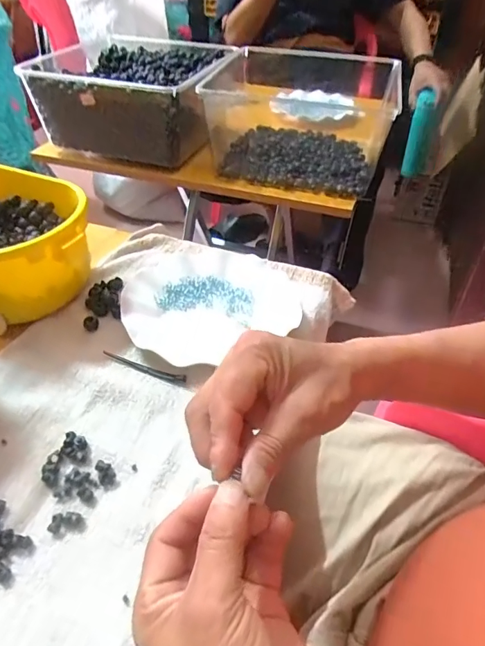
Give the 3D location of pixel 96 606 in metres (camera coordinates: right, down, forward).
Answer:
(-0.094, 0.183, 0.293)

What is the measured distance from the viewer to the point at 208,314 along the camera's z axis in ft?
1.640

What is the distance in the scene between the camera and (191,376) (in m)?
0.422

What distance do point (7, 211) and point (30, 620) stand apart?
0.419 m

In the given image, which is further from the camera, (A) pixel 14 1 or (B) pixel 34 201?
(A) pixel 14 1

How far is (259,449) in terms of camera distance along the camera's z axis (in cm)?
25.6

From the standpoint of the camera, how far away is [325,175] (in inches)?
29.82

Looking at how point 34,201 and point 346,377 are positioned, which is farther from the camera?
point 34,201

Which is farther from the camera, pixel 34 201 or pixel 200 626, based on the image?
pixel 34 201

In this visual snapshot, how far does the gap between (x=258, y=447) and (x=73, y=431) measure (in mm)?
198

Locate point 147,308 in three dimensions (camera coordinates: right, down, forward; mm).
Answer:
(-101, -16, 485)

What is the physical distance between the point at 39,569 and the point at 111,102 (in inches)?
26.18

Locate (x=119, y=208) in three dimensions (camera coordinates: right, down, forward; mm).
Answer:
(-419, -391, 1551)

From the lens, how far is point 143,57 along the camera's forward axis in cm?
86.8

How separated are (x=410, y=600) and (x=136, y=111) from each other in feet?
2.380

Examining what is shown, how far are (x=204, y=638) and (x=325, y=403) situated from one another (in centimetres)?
13.1

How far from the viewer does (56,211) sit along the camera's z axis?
52.8 cm

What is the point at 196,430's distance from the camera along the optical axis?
0.894 feet

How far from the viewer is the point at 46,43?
1.775 metres

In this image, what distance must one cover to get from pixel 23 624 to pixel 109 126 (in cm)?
71.2

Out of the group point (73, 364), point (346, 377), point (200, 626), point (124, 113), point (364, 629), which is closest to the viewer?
point (200, 626)

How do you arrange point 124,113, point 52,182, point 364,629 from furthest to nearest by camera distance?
point 124,113 > point 52,182 > point 364,629

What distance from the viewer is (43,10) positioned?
162.4cm
